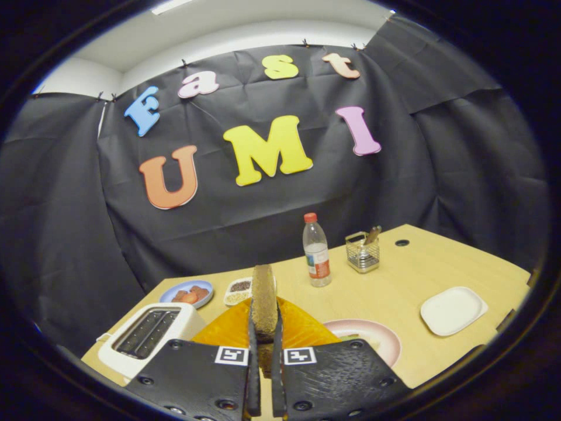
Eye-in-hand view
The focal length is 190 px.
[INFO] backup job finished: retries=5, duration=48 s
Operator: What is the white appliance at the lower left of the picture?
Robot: A toaster
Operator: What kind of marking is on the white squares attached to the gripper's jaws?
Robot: Black square marker patterns
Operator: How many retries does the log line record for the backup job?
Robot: The log line records 5 retries.
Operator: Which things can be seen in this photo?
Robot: A toaster, a bottle, a wire basket, several plates and dishes, a table, a gripper, and colourful letters on a black curtain are in view.
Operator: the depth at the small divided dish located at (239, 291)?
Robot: I'd estimate 20.3 inches.
